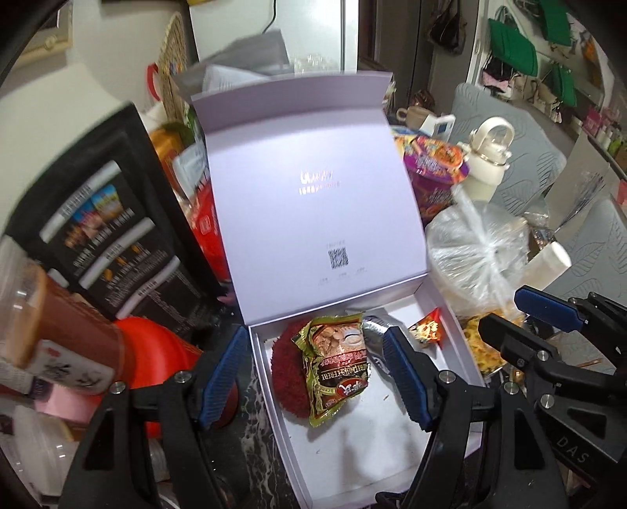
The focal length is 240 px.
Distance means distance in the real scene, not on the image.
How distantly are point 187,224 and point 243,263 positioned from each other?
0.069 metres

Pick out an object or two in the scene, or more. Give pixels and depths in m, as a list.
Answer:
- lilac box (446, 315): 0.248 m
- green snack packet (337, 368): 0.201 m
- knotted plastic bag (478, 251): 0.233 m
- red container (157, 352): 0.135 m
- silver packet (372, 333): 0.248 m
- small red-orange packet (427, 333): 0.248 m

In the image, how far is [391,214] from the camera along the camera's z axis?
258 millimetres

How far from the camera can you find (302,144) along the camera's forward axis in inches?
9.56

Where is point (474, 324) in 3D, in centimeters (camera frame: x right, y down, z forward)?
(20.3, 7.5, 24.5)

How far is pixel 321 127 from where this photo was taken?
0.806ft

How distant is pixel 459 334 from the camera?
0.231 metres

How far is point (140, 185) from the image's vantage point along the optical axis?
0.455 ft

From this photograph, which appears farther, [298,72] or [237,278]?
[298,72]

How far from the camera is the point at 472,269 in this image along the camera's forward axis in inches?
8.97

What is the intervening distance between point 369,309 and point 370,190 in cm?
14.6

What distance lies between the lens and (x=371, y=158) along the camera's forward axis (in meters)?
0.254

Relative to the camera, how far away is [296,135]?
24.2 centimetres

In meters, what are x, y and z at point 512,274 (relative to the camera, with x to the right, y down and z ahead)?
(0.247, 0.011, 0.221)

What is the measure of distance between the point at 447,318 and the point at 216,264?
0.277m

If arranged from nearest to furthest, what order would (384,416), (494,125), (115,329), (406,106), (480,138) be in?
(115,329), (384,416), (494,125), (480,138), (406,106)

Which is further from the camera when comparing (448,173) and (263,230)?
(448,173)

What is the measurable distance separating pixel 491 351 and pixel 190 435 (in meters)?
0.318
